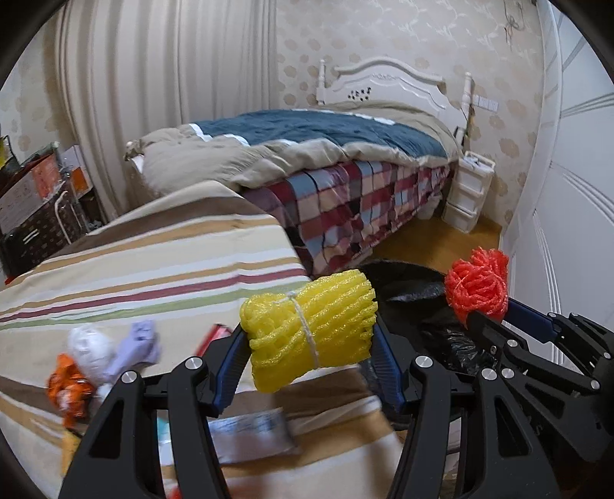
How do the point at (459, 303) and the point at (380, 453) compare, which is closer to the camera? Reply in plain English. It looks like the point at (380, 453) is nearer.
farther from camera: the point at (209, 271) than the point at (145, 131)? no
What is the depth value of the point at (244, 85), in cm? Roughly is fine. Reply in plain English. Close to 170 centimetres.
